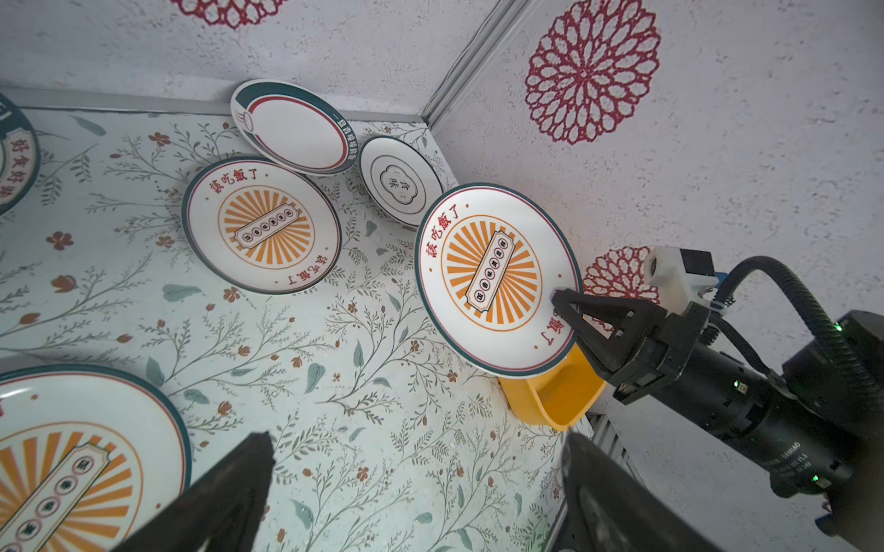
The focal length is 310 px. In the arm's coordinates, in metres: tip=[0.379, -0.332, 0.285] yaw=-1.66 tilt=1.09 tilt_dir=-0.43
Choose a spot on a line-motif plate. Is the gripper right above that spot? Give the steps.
Line-motif plate: at (492, 251)
Going straight down, the gripper lands at: (253, 462)
Gap right in the picture ≈ 0.149 m
Gap up in the picture ≈ 0.168 m
Picture right, in the arm's axes = (cos(yaw), sin(yaw)) = (cos(-1.66), sin(-1.66)) = (-0.089, -0.996)
Picture up, in the arm's axes = (-sin(yaw), cos(yaw)) = (0.996, -0.089)
Move = gap right · picture right + gap up · picture up = 0.149 · (-0.089, -0.996) + 0.168 · (0.996, -0.089) = (0.154, -0.163) m
New position = tip + move = (0.379, -0.332) + (0.154, -0.163) = (0.533, -0.495) m
Distance to move = √(0.154² + (-0.163)²) = 0.224 m
Lined up (within 0.02 m)? 0.224 ≥ 0.02, so no
